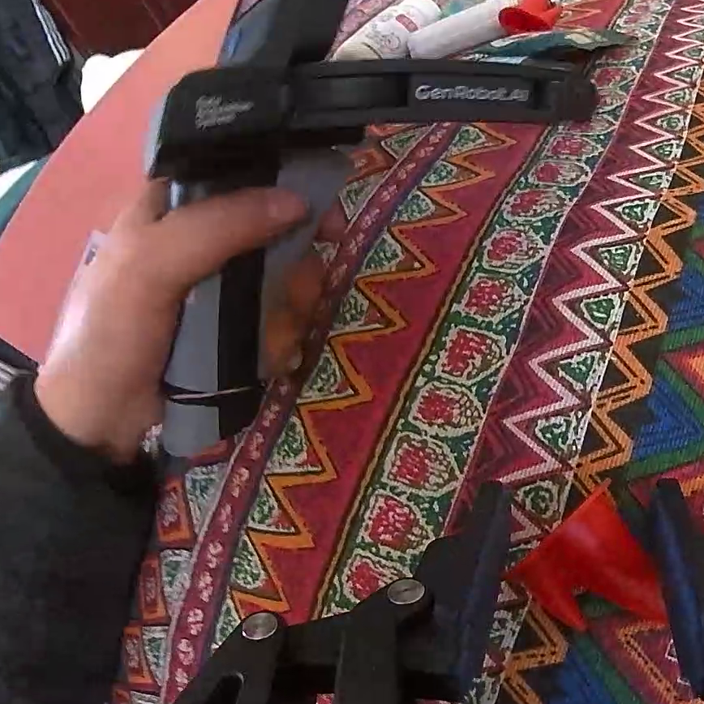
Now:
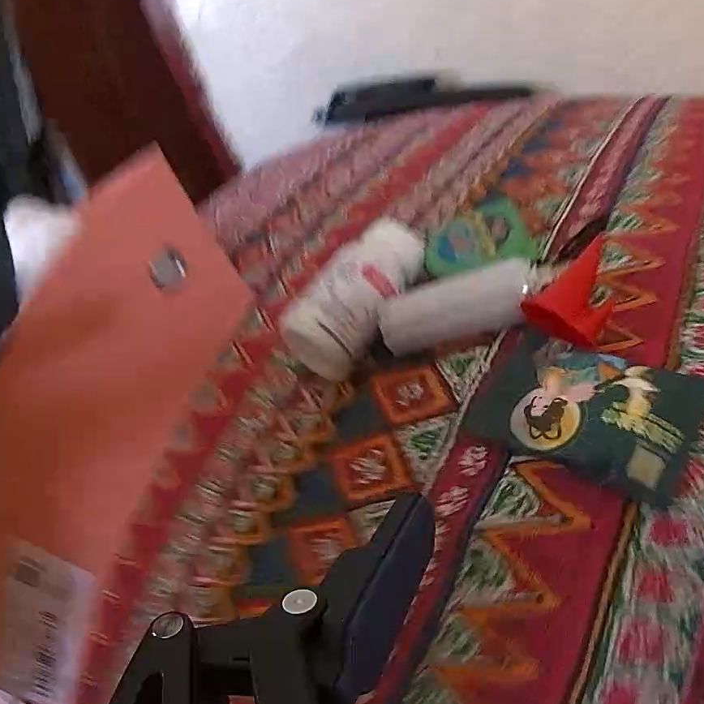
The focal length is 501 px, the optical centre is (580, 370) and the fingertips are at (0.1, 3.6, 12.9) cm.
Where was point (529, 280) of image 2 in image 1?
[508, 3]
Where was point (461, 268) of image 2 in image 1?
[464, 11]
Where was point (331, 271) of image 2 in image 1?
[374, 20]
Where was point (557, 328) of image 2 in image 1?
[524, 23]
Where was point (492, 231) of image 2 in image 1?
out of view
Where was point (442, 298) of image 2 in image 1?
[450, 22]
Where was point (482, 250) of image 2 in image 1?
[481, 0]
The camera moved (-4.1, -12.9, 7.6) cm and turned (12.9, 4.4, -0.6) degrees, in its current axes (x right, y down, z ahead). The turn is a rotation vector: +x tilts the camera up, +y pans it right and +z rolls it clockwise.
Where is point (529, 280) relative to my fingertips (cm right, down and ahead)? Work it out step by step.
In image 1: (508, 3)
Lens distortion: too large to triangulate
Depth by eye ≈ 20.9 cm
Right of the camera = (x - centre x) * depth / focal length = (529 - 580) * 20.9 / 501 = -2.1 cm
Down from the camera = (y - centre y) * depth / focal length = (280 - 370) * 20.9 / 501 = -3.8 cm
Offset = (right, down, depth) - fingertips = (-2.1, -3.8, 20.9) - (0.1, 3.6, 12.9) = (-2.2, -7.4, 8.0) cm
Between the fingers? no
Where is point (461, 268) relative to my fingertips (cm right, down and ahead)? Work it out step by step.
In image 1: (464, 11)
Lens distortion: too large to triangulate
Depth by eye ≈ 23.0 cm
Right of the camera ≈ -5.7 cm
Down from the camera ≈ -4.9 cm
Offset = (right, down, depth) - fingertips = (-5.7, -4.9, 23.0) - (0.1, 3.6, 12.9) = (-5.8, -8.5, 10.1) cm
Between the fingers? no
